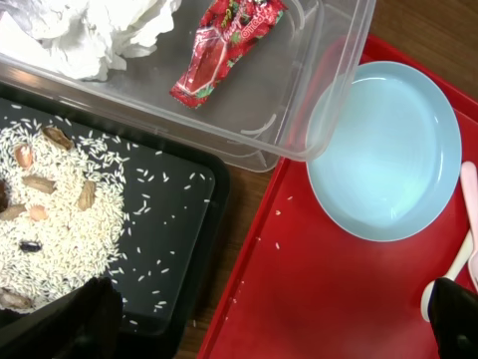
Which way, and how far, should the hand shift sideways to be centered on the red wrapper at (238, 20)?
Close to 3.3 cm to the left.

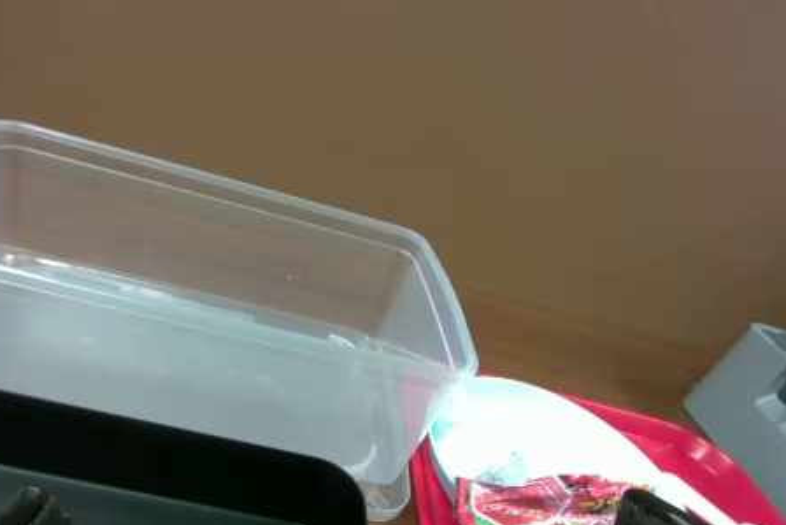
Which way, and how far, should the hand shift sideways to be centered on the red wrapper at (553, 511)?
Close to 12.0 cm to the right.

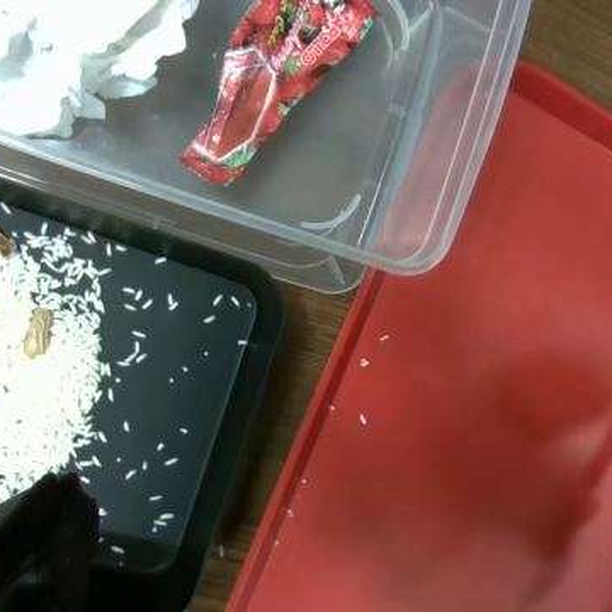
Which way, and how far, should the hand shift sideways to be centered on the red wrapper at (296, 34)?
Close to 3.3 cm to the left.

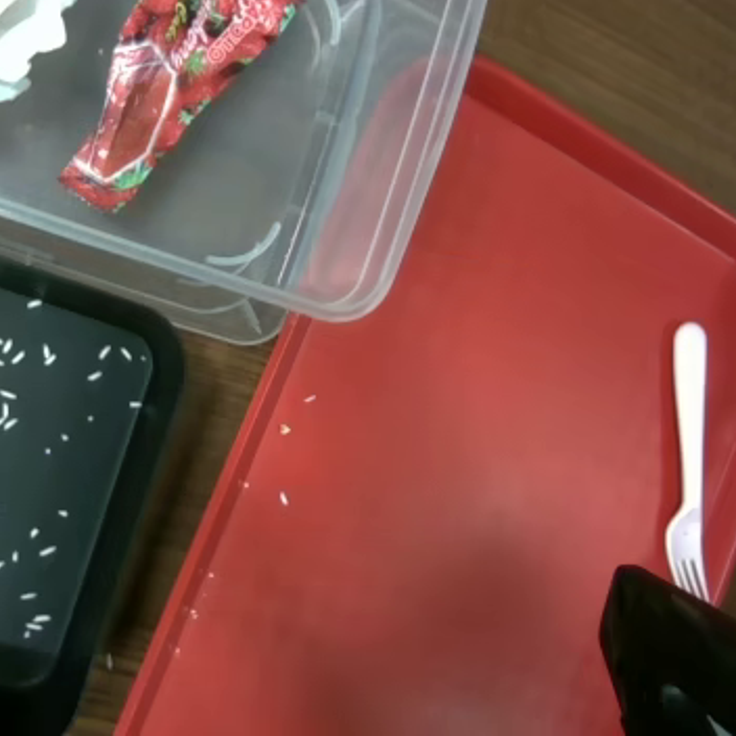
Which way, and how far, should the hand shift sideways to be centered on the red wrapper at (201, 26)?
Close to 3.3 cm to the left.

